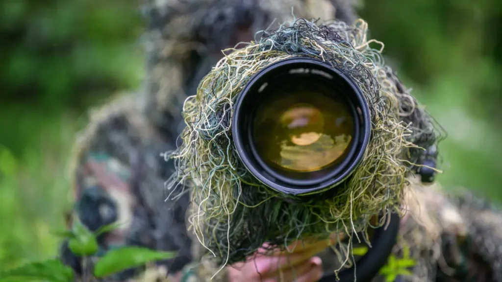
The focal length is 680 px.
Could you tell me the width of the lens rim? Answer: roughly 10.7 centimetres
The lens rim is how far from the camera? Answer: roughly 54.4 centimetres
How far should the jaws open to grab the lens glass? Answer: roughly 8.5 centimetres
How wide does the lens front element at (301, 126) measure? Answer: roughly 11.4 centimetres
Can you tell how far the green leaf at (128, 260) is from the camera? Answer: roughly 64.9 centimetres
